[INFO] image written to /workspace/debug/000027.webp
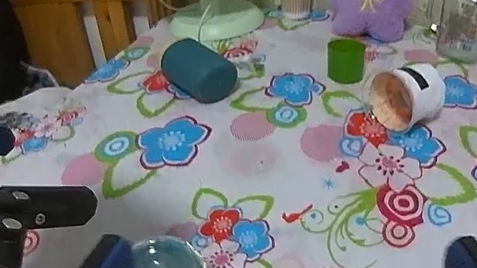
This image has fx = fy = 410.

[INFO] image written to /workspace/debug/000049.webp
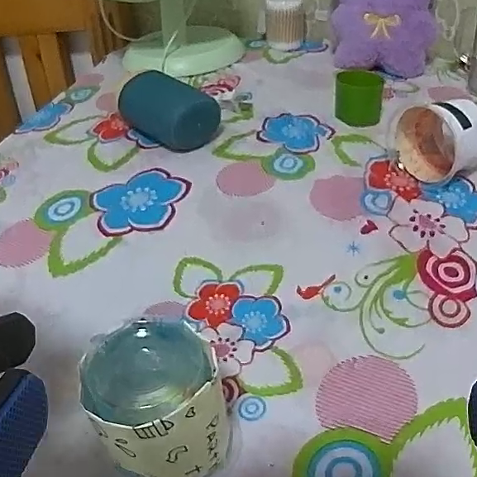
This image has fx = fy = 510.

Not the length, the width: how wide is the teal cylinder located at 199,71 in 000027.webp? That'd be about 2.7 in.
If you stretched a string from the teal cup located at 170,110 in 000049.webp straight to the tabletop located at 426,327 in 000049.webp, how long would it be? Approximately 11.8 in.
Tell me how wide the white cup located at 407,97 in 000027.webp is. 2.5 in
